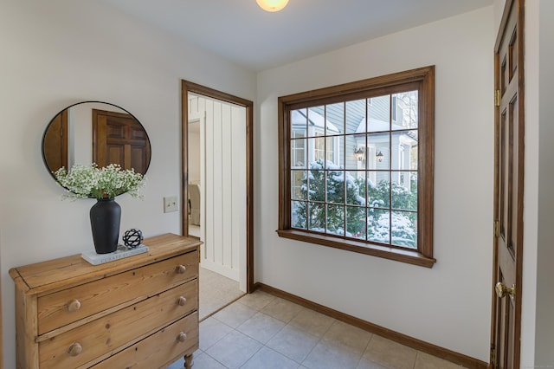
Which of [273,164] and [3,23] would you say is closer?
[3,23]

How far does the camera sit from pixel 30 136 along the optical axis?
4.56 ft

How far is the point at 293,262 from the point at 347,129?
57.9 inches

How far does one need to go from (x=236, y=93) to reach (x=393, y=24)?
1.52 metres

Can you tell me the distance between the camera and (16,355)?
1368 mm

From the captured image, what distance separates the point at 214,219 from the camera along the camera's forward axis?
11.3ft

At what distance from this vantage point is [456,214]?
72.0 inches

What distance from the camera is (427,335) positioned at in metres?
1.96

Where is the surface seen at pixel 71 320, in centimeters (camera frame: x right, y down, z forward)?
(-100, 66, 122)

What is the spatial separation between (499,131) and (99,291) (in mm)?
2506

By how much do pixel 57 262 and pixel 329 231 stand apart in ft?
6.78

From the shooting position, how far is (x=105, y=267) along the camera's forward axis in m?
1.34

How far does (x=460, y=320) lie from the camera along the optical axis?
1828 mm

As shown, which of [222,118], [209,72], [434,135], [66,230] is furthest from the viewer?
[222,118]

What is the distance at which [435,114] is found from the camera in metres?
1.87

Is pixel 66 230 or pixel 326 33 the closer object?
pixel 66 230

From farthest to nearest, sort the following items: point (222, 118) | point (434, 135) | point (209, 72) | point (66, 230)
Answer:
point (222, 118) > point (209, 72) > point (434, 135) > point (66, 230)

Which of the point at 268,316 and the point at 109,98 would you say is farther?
the point at 268,316

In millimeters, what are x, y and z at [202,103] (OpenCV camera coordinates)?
(-1022, -1104, 3424)

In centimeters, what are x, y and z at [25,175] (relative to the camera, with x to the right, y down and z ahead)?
(-138, -5, 138)

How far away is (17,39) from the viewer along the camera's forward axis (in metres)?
1.34

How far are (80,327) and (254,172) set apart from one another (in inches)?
77.7

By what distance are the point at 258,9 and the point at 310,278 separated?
237cm
